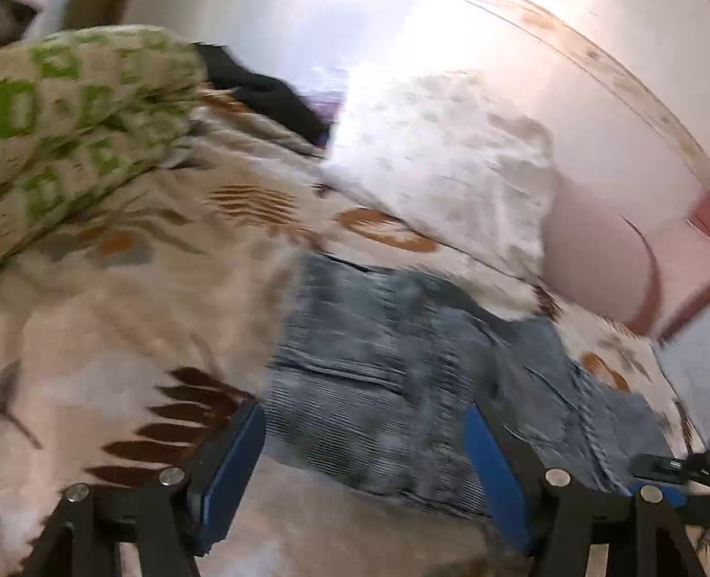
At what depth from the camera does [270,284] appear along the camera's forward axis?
0.28m

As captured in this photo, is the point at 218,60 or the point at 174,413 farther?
the point at 218,60

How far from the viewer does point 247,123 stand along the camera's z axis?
20.10 inches

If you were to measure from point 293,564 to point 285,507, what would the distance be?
3.0 centimetres

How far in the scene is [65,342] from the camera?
5.62 inches

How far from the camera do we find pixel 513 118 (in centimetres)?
53.7

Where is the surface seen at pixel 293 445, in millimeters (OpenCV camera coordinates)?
(-32, 78, 163)

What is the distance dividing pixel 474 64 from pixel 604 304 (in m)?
0.64

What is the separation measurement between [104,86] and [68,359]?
21.6 centimetres

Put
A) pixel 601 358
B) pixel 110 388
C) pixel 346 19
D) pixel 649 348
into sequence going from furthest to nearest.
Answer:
1. pixel 346 19
2. pixel 649 348
3. pixel 601 358
4. pixel 110 388

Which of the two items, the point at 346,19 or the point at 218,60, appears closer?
the point at 218,60

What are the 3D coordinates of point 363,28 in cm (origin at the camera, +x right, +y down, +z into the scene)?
(1.6, -65.3, 70.3)

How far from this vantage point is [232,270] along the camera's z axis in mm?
272

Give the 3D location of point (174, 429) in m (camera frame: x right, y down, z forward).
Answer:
(-0.093, 0.070, 0.153)

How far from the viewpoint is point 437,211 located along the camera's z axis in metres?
0.50

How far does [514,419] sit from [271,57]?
0.96 meters

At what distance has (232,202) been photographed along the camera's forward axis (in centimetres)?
37.1

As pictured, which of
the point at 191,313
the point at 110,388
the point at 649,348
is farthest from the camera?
the point at 649,348

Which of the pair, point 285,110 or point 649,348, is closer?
point 285,110

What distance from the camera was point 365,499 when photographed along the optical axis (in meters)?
0.17

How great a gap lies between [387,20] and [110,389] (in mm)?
919

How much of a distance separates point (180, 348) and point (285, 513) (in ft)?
0.38

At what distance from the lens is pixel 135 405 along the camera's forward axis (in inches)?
5.84
